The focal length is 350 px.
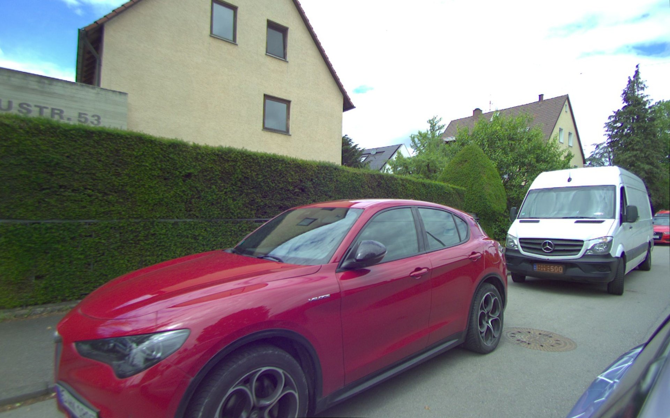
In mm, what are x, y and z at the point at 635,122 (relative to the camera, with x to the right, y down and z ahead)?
(26111, -6779, 29596)

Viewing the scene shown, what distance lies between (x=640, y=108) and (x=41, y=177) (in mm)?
39665

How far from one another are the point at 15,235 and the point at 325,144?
38.5 feet

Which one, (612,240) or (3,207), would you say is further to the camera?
(612,240)

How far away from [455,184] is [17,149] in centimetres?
1196

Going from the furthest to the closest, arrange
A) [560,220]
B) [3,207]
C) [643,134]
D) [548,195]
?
[643,134] > [548,195] > [560,220] > [3,207]

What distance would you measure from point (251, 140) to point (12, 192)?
29.6 feet

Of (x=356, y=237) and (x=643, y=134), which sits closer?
(x=356, y=237)

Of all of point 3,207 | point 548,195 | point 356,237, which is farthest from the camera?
point 548,195

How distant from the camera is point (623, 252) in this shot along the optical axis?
6.52 m

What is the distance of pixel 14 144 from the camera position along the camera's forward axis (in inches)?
163

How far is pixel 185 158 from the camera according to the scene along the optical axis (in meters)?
5.35

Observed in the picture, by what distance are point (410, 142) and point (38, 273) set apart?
4994 centimetres

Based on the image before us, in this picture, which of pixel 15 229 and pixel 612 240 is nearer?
pixel 15 229

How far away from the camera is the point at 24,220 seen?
168 inches

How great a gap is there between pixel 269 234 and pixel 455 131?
15.1 m

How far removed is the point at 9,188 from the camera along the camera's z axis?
4.13m

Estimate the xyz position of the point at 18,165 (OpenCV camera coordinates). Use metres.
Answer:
(-3.74, -0.46, 4.16)

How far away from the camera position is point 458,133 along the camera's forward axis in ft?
54.2

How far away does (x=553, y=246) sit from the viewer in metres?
6.58

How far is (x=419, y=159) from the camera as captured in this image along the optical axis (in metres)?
20.0

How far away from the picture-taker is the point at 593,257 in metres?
6.22

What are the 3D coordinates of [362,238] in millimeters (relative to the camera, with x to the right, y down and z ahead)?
(364, 365, 3914)
